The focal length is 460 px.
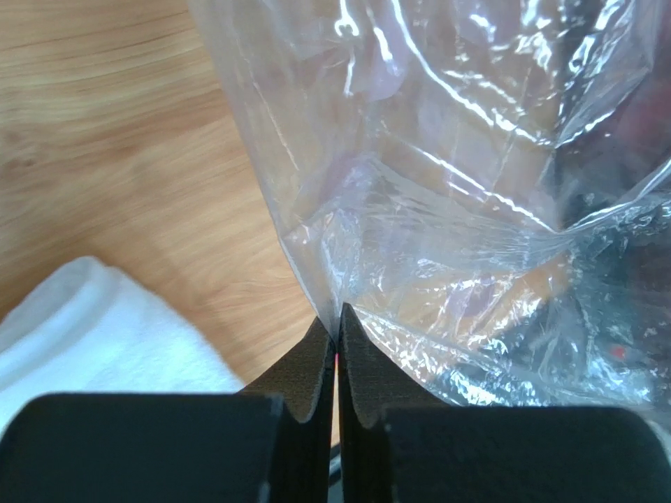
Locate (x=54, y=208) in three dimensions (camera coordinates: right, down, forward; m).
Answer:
(-0.126, -0.019, 0.202)

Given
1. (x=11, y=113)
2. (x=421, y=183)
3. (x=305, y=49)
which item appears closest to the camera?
(x=11, y=113)

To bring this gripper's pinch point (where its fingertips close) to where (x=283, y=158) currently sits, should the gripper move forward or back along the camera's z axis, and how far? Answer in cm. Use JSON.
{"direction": "forward", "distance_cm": 9.0}

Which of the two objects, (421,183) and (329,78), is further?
(421,183)

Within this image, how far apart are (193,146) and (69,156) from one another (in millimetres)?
54

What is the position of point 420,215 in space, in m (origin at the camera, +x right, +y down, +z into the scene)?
(0.050, -0.021, 0.265)

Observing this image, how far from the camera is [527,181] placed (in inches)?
11.83

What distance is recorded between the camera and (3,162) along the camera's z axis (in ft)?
0.61

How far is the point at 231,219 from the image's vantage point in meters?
0.24

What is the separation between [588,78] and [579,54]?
1.9 cm

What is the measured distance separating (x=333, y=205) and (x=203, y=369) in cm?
10.7

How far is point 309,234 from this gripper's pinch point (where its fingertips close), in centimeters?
10.1

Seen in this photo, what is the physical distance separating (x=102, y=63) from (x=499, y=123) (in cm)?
21.8

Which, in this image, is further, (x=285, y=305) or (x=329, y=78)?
(x=285, y=305)

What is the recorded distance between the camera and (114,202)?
0.21 metres

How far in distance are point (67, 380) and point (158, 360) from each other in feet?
0.11

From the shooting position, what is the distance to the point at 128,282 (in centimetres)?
19.3

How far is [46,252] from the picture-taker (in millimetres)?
207

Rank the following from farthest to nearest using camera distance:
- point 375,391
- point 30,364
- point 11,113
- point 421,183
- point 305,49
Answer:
point 421,183 → point 305,49 → point 11,113 → point 30,364 → point 375,391

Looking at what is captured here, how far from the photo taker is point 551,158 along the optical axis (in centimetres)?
30.4

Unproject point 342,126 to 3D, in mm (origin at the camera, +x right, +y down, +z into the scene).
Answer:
(4, -67, 244)

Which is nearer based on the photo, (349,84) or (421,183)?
(349,84)

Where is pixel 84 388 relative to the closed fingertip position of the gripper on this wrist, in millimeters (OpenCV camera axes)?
(-93, 30, 17)

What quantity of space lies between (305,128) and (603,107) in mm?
210

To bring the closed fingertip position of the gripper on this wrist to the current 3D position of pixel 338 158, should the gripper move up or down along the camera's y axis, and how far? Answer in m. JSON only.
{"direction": "up", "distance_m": 0.070}

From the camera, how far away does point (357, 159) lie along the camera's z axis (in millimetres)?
249

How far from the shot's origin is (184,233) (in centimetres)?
23.5
